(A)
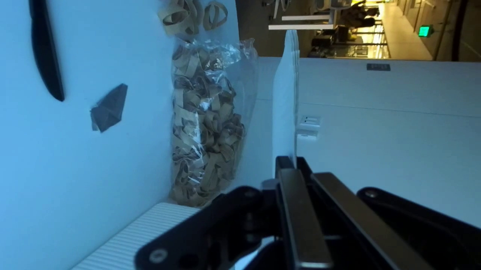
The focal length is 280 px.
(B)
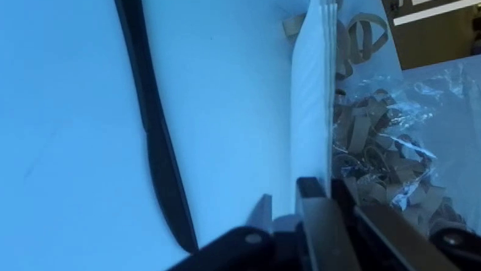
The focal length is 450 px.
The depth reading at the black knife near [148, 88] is 0.232 meters.
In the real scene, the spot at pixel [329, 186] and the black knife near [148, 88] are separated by 0.118 meters, point to point.
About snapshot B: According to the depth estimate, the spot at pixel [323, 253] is 0.104 meters from the camera.
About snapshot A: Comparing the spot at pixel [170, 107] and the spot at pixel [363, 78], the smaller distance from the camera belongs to the spot at pixel [170, 107].
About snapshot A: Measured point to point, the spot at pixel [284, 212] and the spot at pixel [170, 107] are 0.350 meters apart.
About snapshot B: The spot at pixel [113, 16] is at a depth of 0.224 meters.
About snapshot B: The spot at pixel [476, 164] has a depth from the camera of 0.379 meters.
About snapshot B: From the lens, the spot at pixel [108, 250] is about 0.202 meters away.
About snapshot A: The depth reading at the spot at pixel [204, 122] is 0.415 meters.
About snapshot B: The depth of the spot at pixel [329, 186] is 0.155 meters.
